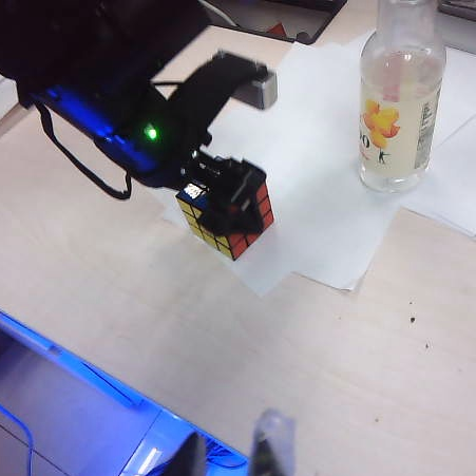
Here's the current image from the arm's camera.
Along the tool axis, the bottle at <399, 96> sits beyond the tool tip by 31.4 centimeters.
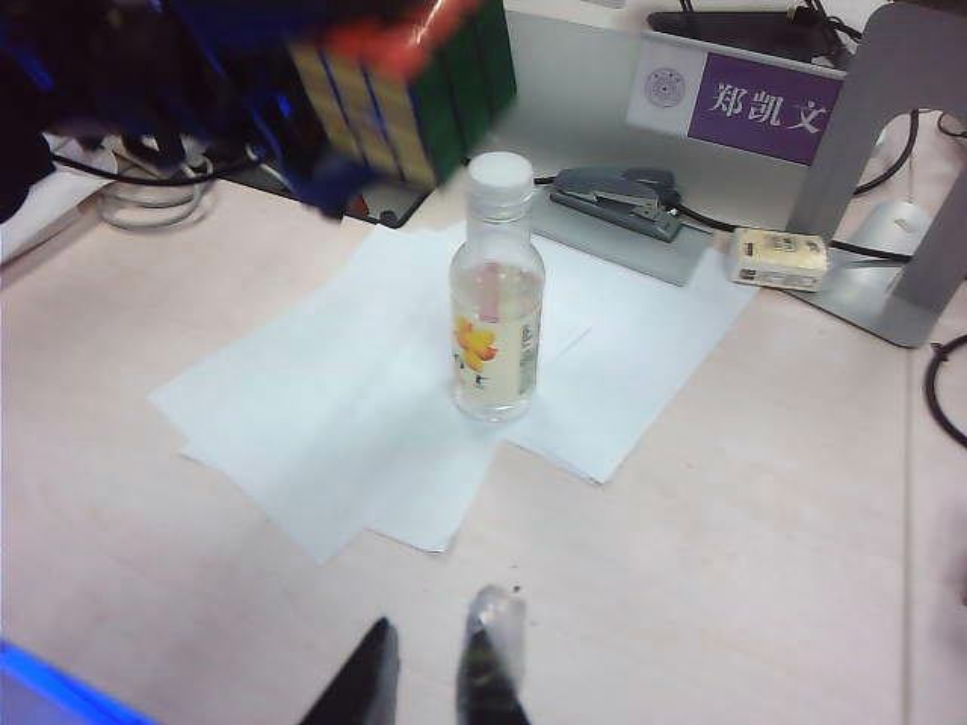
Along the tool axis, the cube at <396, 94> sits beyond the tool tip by 18.3 centimeters.
